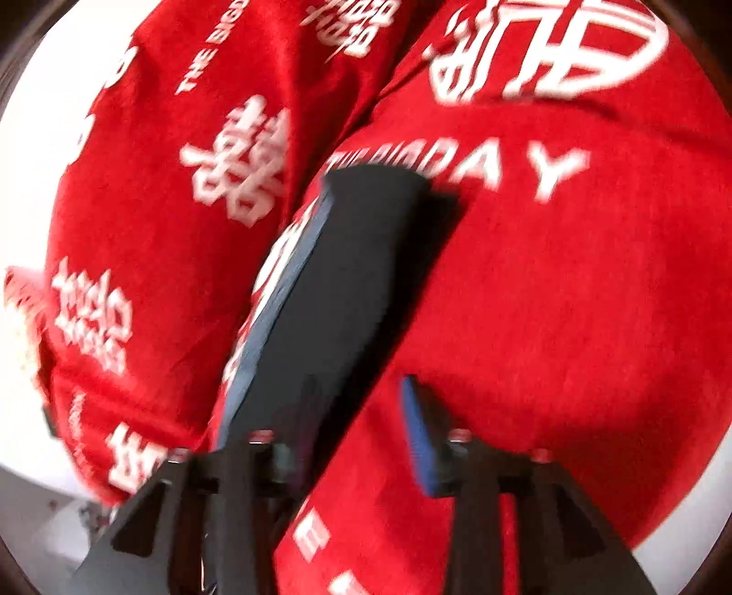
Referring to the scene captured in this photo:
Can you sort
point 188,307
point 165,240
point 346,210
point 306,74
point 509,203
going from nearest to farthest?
1. point 509,203
2. point 346,210
3. point 306,74
4. point 165,240
5. point 188,307

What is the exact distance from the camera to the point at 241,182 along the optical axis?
0.364m

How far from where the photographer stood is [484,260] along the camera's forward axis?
0.449 feet

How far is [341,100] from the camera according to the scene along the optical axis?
33.1cm

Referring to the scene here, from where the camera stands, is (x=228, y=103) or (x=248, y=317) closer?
(x=228, y=103)

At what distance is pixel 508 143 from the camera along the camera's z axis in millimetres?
144

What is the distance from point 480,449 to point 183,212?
468 millimetres

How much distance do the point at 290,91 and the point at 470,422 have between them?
448 millimetres

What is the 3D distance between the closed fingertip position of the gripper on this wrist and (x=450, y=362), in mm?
48

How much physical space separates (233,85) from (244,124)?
86 mm

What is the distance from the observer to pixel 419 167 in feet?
0.679

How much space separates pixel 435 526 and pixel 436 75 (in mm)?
425

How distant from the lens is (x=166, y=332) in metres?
0.428

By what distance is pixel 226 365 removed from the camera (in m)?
0.515

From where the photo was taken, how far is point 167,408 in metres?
0.497

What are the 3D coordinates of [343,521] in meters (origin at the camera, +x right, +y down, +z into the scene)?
(-0.011, 0.145, 0.156)

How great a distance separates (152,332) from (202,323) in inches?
4.47

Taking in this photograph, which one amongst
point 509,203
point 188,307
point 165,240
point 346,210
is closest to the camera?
point 509,203

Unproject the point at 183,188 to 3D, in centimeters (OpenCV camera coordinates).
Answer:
(-27.4, -19.3, 34.7)

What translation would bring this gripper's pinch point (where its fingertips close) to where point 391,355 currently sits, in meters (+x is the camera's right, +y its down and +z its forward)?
(0.018, -0.011, 0.037)

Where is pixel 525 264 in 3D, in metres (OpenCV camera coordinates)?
(0.081, -0.023, 0.119)

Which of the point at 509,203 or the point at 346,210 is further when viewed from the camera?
the point at 346,210

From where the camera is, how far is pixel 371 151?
293mm

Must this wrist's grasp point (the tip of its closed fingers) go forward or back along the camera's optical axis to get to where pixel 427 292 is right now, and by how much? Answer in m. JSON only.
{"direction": "forward", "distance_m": 0.030}

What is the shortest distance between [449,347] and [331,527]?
0.516 ft

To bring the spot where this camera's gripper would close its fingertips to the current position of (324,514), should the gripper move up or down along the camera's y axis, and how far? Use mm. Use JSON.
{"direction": "down", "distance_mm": 115}
